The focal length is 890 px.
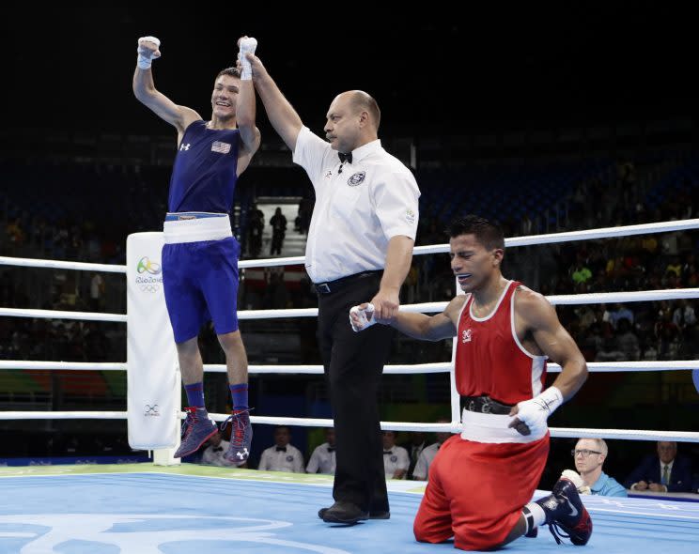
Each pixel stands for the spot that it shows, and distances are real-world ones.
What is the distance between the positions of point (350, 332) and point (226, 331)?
0.64m

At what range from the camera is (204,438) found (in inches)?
121

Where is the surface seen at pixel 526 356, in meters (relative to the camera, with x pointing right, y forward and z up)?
(0.45, 2.25, -0.20)

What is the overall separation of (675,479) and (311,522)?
13.7 feet

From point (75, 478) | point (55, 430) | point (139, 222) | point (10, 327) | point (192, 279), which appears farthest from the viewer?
point (139, 222)

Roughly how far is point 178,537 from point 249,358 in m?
8.45

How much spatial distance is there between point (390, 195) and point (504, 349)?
0.60m

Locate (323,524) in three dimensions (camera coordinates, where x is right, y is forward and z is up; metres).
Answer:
(-0.07, 2.50, -0.69)

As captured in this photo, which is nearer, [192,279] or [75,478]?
[192,279]

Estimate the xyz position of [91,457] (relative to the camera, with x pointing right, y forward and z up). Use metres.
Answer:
(-2.40, 8.30, -1.68)

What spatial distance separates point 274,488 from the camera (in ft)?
11.2

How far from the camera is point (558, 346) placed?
2.18 metres

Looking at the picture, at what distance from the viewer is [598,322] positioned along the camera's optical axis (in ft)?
30.2

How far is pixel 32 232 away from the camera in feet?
41.3

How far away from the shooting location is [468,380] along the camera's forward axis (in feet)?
7.66

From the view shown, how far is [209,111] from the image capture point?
600 inches

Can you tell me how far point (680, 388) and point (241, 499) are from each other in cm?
527

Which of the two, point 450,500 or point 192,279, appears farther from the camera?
point 192,279

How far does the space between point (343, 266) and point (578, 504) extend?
0.94 m

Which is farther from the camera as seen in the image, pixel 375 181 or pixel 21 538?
pixel 375 181

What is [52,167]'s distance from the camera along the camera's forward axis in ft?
47.1

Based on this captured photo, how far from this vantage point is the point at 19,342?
1002 cm

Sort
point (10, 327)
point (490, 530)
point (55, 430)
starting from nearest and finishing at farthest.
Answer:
point (490, 530) < point (55, 430) < point (10, 327)
